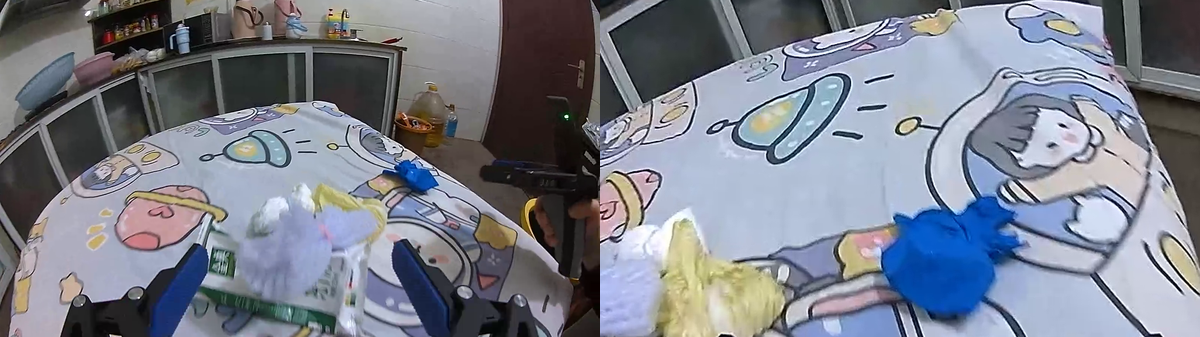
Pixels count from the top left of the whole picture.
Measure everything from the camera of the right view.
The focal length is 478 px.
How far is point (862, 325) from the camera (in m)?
0.241
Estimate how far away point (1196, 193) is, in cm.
100.2
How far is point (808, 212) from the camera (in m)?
0.329
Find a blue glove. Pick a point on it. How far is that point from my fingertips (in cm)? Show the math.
Where the fingertips would meet: pixel (945, 334), depth ≈ 12.9 cm
Blue glove: pixel (942, 262), depth ≈ 22.4 cm
Ahead = object depth - fingertip depth = 22.4 - 12.9 = 9.5 cm
Right of the fingertips ≈ -0.1 cm
Down from the fingertips ≈ -0.9 cm
Straight-line distance = √(ahead² + right² + down²) = √(9.5² + (-0.1)² + (-0.9)²) = 9.5 cm
